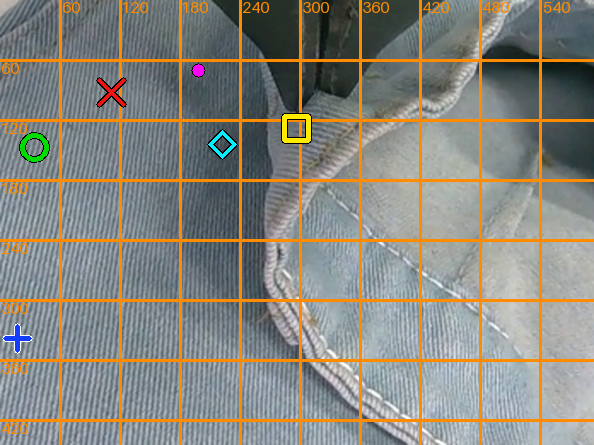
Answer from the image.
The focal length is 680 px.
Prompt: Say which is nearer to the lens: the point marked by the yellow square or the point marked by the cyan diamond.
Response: The point marked by the yellow square

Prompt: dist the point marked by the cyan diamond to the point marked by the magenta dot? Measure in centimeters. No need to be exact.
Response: 2 cm

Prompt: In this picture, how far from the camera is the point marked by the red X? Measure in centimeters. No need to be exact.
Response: 17 cm

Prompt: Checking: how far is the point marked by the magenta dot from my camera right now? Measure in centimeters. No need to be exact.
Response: 18 cm

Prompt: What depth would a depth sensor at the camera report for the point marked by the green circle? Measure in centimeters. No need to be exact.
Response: 16 cm

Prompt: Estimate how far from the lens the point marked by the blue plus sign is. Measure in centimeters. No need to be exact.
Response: 15 cm

